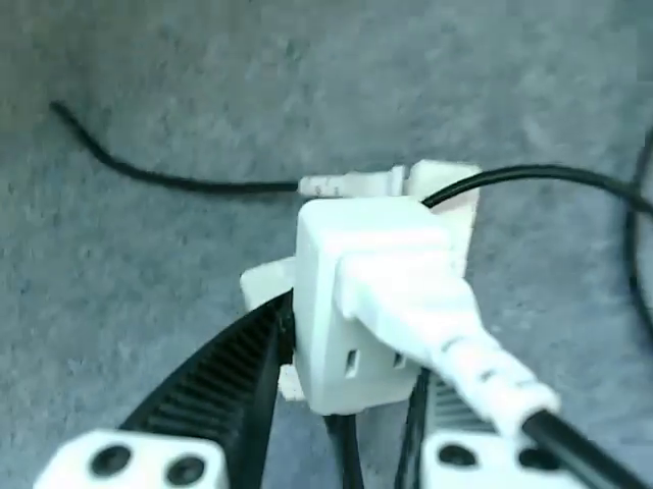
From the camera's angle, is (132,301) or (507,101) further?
(132,301)

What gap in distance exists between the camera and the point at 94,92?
0.202 meters

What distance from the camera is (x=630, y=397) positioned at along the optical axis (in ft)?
0.521

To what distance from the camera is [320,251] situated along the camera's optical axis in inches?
3.96

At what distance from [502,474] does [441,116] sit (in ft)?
0.420

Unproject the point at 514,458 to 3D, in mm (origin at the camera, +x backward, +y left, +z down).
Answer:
(-72, -29, 33)

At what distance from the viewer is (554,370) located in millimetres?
164

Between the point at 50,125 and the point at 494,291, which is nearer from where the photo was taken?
the point at 494,291

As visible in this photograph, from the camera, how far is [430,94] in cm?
16.8

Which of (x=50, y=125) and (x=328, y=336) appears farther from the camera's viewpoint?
(x=50, y=125)

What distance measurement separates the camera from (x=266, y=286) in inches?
6.36

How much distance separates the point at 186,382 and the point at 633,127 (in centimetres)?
15.8

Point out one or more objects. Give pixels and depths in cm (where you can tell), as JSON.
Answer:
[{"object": "white outlet block", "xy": [318, 336], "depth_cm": 10.7}, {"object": "thin black cord", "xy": [164, 178]}, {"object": "white two-prong plug", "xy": [429, 316], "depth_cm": 8.6}]

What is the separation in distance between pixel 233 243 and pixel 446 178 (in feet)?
0.298

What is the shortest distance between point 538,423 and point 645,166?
0.121 meters

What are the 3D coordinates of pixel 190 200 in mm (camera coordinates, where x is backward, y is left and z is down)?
(-193, 57, -19)

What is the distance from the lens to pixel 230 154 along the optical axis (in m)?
0.187

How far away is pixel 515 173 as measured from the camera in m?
0.136
